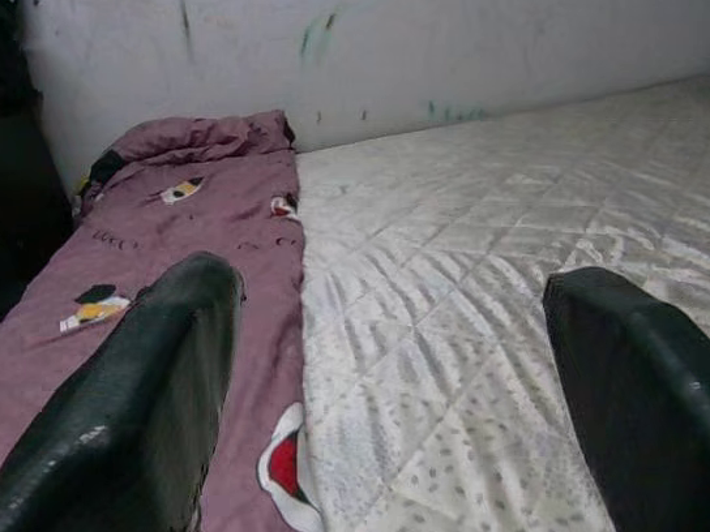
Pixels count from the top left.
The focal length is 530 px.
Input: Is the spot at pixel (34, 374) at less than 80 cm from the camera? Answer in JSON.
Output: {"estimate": true}
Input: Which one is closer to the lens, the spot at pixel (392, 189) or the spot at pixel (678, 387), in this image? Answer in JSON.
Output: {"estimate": "spot at pixel (678, 387)"}
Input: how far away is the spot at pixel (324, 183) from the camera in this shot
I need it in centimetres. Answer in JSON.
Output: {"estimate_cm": 114.7}
